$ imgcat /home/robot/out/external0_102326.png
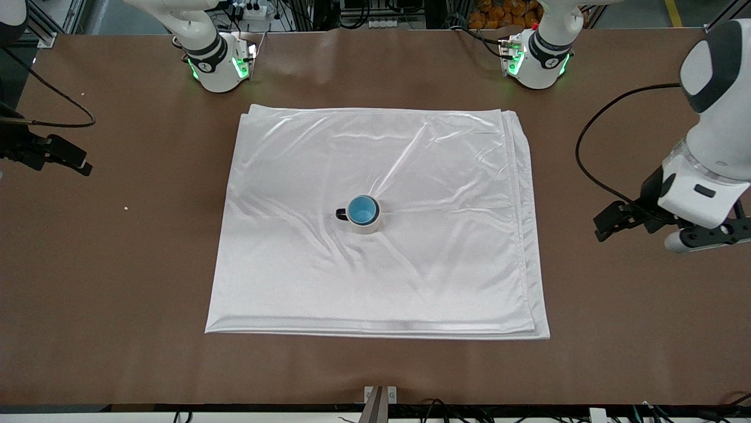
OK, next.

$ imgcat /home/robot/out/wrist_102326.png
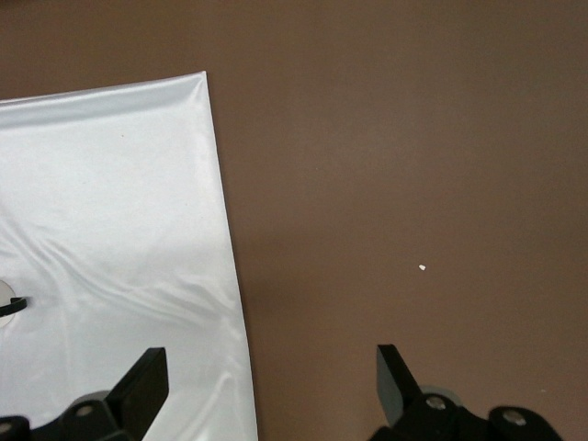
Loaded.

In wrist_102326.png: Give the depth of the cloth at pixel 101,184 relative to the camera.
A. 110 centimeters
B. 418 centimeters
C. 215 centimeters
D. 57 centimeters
D.
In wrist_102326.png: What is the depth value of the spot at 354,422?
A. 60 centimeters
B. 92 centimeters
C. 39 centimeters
A.
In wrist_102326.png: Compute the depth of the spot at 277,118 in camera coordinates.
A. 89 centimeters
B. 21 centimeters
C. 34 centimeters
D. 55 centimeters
D.
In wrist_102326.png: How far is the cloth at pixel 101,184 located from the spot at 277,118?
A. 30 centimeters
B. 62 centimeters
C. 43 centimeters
A.
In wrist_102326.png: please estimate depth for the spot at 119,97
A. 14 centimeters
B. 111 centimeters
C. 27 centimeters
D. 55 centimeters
D.
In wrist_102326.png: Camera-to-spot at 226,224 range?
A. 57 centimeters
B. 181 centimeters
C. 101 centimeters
A.
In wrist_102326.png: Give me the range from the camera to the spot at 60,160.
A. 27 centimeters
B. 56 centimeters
B.
